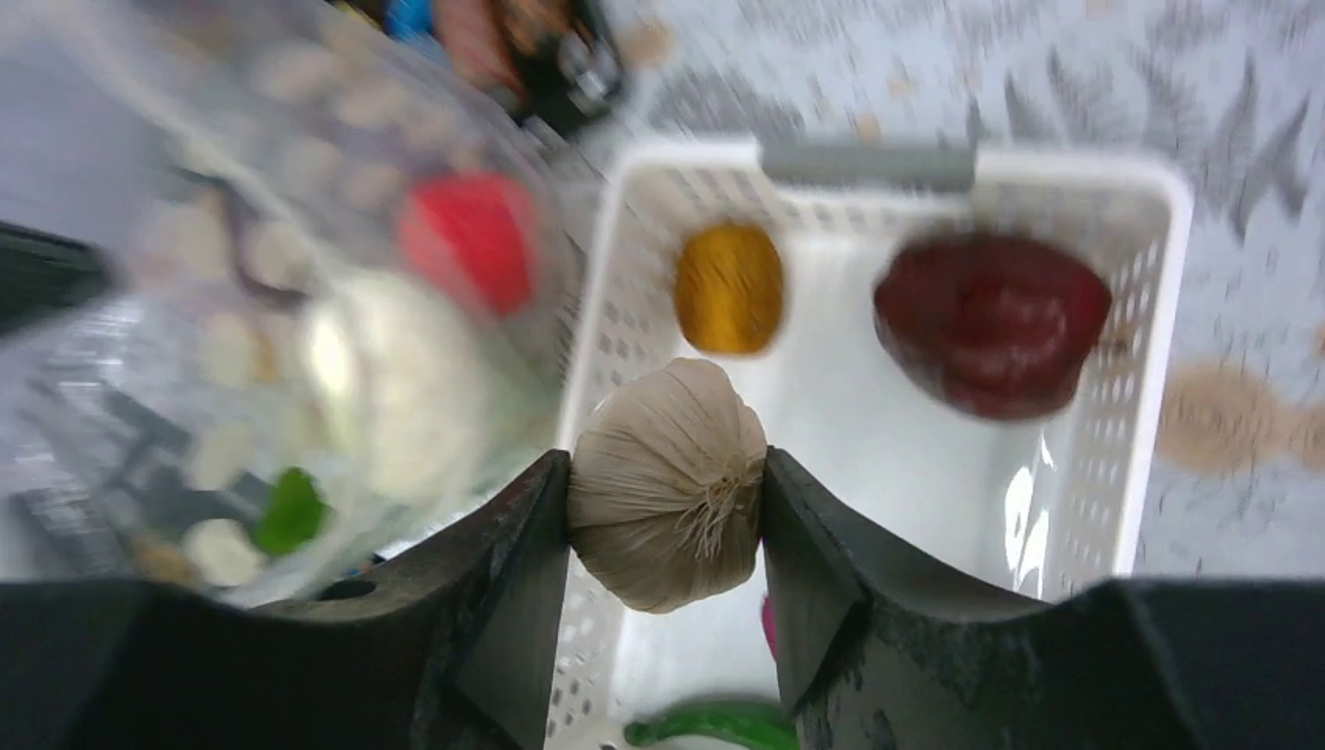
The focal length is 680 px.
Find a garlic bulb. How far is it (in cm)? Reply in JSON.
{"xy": [669, 446], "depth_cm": 13.3}
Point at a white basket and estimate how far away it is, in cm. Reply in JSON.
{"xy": [1014, 499], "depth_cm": 29.2}
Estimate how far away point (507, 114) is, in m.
0.397
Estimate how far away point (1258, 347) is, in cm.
26.5
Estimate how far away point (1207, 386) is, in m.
0.271
